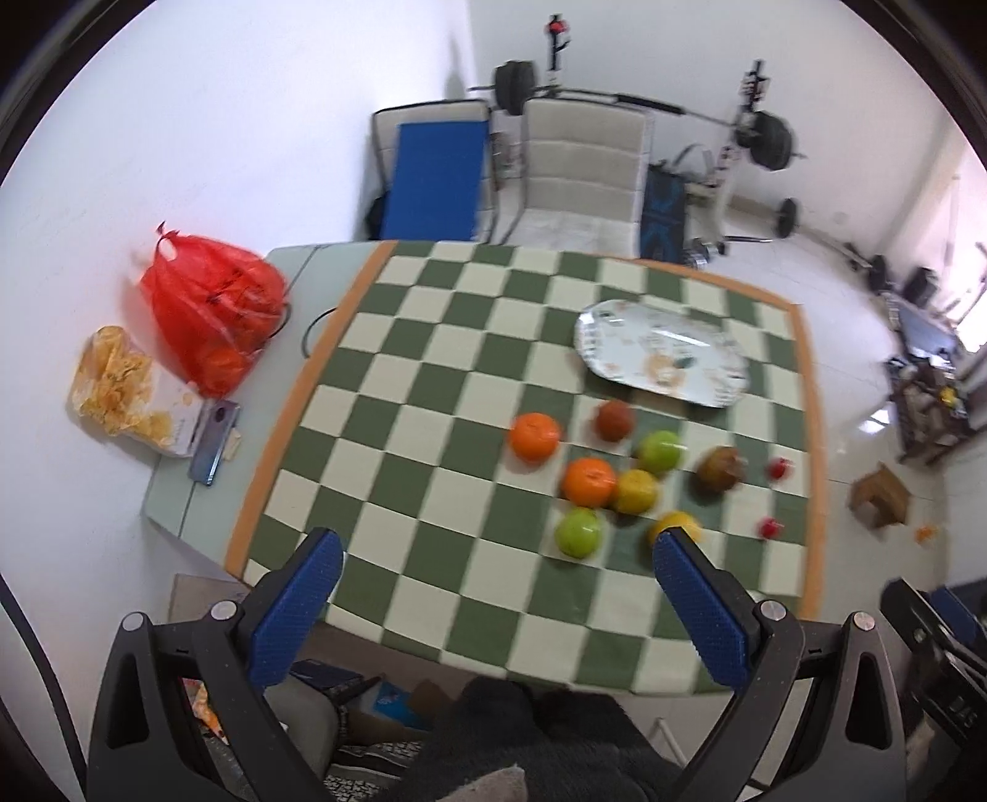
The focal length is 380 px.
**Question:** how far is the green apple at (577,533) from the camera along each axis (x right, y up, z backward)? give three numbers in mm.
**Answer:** (93, -131, -412)

